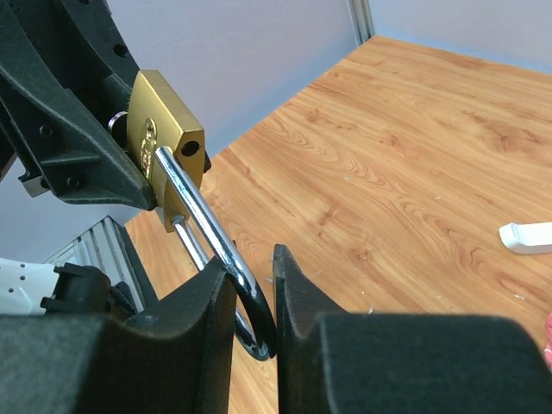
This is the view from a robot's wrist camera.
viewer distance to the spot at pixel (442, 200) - 51.4 centimeters
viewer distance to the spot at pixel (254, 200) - 65.4 centimeters
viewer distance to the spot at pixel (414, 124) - 62.5 centimeters
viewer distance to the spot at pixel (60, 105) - 16.6 centimeters
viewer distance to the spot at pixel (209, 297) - 9.0 centimeters
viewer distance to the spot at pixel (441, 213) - 50.1 centimeters
